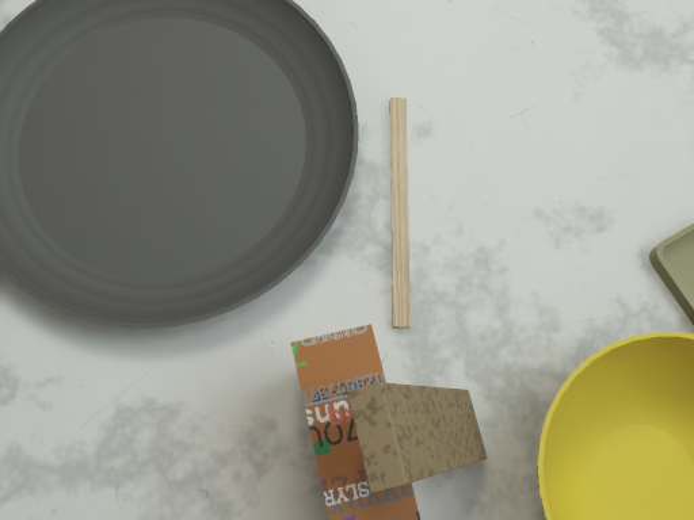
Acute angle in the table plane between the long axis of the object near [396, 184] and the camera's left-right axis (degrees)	90 deg
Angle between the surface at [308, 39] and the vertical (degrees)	55 deg
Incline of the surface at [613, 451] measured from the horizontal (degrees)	0 deg
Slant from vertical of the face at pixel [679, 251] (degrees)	89 deg
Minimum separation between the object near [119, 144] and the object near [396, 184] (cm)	3 centimeters
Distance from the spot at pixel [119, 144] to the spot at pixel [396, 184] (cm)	20 centimeters
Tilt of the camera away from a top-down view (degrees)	16 deg
